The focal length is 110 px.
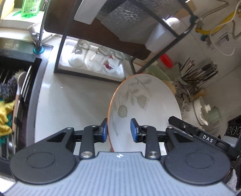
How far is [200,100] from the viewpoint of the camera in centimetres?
55.2

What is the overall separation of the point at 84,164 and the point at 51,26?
1.237 ft

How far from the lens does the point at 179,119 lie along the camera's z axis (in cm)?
22.4

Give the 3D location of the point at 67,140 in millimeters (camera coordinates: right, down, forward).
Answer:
(-39, 33, 71)

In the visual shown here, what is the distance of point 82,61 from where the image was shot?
1.284 ft

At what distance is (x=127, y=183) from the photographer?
40 mm

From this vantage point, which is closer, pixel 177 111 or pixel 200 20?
pixel 177 111

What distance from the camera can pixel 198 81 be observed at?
0.697 m

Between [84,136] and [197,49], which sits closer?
[84,136]

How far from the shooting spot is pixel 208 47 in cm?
51.4

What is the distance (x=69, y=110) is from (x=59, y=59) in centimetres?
15.0

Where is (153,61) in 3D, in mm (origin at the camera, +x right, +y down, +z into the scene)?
(115, -115, 373)

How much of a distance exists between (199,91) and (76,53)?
1282 millimetres

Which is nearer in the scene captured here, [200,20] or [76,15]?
[76,15]

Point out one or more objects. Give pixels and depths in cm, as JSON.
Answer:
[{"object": "pale glossy countertop", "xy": [72, 96], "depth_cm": 32.9}, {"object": "black sink", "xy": [31, 100], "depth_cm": 24.4}, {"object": "black metal-framed rack", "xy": [60, 47], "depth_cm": 24.3}]

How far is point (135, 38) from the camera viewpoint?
29.7 centimetres

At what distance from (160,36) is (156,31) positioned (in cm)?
1.7

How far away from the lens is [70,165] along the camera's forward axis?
0.047 m
